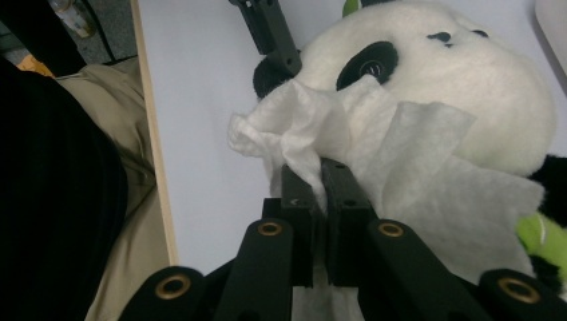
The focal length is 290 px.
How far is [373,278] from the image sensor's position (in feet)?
0.222

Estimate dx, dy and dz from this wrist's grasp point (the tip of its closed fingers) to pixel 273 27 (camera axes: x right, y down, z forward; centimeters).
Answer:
(-1.3, -7.0, 2.0)

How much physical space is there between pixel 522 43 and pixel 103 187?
41.3 cm

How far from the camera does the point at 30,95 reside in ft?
0.911

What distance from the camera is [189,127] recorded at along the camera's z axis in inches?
9.02

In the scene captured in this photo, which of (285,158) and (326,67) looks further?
(326,67)

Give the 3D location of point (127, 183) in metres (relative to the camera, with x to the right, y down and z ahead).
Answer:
(-0.183, 0.026, 0.340)

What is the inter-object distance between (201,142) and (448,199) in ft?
0.586

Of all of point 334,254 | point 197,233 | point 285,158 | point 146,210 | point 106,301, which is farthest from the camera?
point 146,210

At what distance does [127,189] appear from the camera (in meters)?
0.334

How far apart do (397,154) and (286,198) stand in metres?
0.043

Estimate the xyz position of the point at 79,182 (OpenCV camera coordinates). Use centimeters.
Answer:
(-20.0, 2.1, 28.4)

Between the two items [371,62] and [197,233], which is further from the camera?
[197,233]

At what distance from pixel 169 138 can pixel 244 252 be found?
18.7cm

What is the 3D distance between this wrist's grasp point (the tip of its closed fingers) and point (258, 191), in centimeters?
10.4

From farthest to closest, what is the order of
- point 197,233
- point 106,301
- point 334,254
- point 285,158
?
point 106,301
point 197,233
point 285,158
point 334,254

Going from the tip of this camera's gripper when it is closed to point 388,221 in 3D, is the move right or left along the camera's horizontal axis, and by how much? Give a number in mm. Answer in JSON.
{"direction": "right", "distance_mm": 18}

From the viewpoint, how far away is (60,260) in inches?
10.27

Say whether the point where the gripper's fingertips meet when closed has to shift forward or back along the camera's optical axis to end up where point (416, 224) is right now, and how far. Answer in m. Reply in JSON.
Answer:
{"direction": "back", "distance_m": 0.020}

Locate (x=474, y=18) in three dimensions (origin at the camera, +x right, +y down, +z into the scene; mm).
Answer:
(165, -124, 248)

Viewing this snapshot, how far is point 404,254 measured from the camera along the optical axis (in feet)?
0.200

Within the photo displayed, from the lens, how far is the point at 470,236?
8.7 centimetres

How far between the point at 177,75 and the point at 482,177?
22.9cm

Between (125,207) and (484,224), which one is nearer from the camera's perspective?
(484,224)

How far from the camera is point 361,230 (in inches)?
3.00

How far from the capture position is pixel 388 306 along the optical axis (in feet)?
0.202

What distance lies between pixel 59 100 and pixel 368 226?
357 mm
